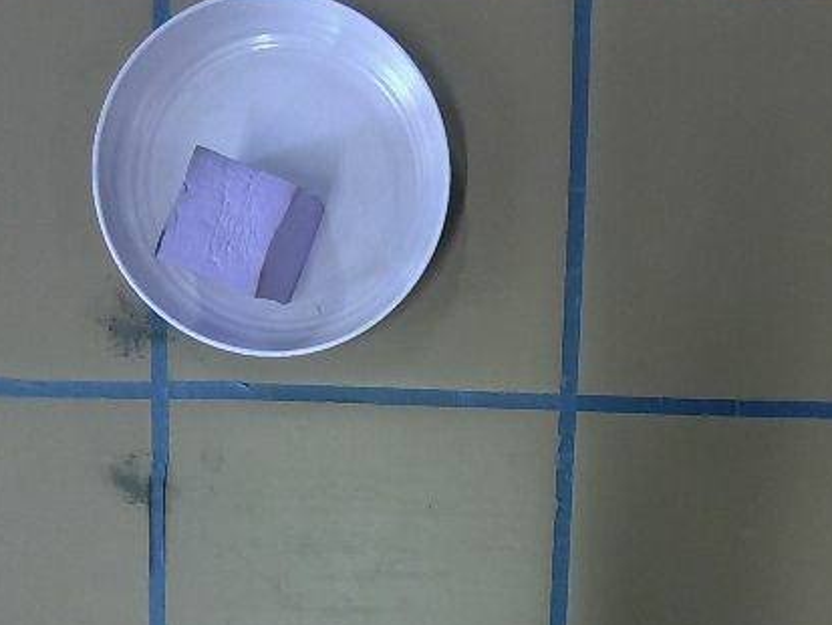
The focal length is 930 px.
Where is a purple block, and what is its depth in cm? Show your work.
Location: (242, 226)
Edges: (176, 202), (307, 253)
Apparent span = sqrt((307 - 176)^2 + (253 - 202)^2) = 141 px
Actual span: about 7.4 cm
Distance = focal length * actual span / apparent span = 930 * 7.4 / 141 = 48.8 cm
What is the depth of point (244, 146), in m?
0.534
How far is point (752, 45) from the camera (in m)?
0.525
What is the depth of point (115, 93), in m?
0.512
